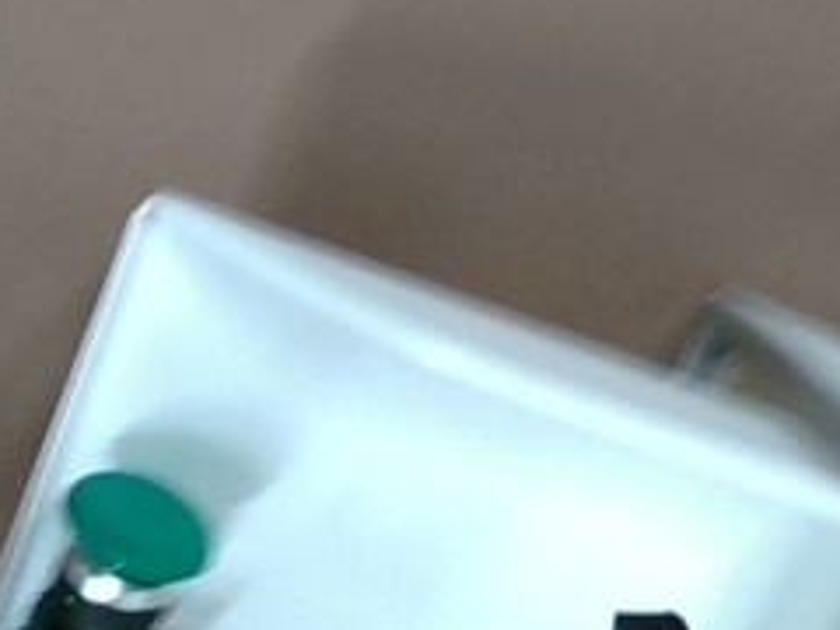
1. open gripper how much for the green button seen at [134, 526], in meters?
roughly 0.034 m
